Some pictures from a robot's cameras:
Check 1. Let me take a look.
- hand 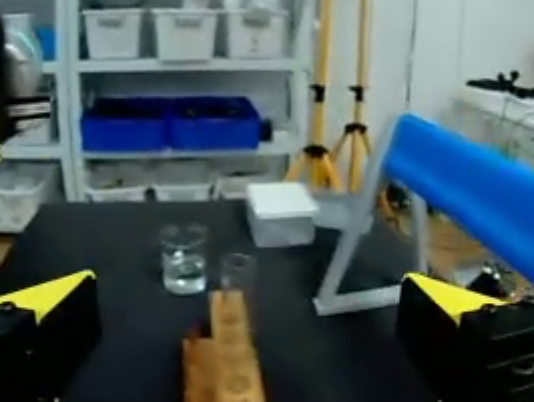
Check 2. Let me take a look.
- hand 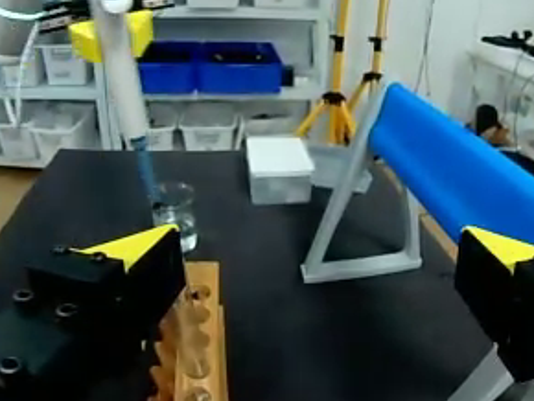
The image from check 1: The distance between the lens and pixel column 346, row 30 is 2.37 metres.
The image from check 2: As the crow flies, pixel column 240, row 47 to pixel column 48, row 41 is 1.22 metres.
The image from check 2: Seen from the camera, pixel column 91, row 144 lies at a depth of 2.11 metres.
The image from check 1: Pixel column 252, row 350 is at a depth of 0.36 metres.
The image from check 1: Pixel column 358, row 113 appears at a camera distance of 2.17 metres.
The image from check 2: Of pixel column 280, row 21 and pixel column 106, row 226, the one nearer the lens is pixel column 106, row 226.
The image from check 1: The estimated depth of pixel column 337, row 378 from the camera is 0.44 metres.
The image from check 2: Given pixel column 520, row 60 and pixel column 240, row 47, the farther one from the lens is pixel column 240, row 47.
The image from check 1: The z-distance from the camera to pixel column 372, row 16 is 2.40 metres.
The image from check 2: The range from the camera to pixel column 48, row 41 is 1.97 metres.
